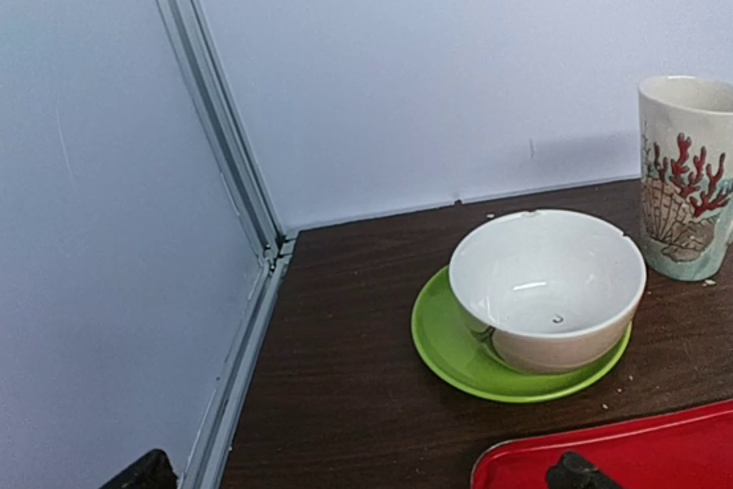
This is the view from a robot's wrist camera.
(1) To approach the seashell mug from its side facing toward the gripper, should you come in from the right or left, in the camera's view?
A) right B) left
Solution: B) left
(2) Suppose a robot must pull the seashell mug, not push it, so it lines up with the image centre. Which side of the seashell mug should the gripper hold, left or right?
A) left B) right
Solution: A) left
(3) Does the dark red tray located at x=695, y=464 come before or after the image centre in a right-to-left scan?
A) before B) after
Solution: A) before
